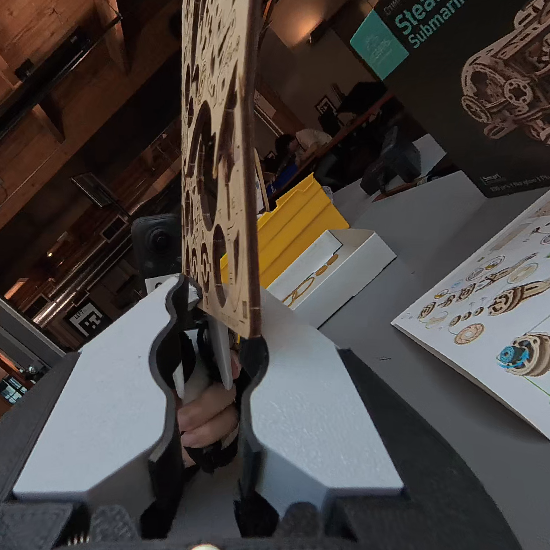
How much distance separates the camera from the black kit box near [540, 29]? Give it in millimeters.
It's 228 millimeters away.
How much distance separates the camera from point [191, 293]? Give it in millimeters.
It's 164 millimeters away.
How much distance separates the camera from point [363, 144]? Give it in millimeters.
It's 3237 millimeters away.
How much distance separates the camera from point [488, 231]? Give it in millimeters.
It's 314 millimeters away.
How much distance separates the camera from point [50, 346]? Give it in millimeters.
It's 711 millimeters away.
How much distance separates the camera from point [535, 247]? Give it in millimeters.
It's 238 millimeters away.
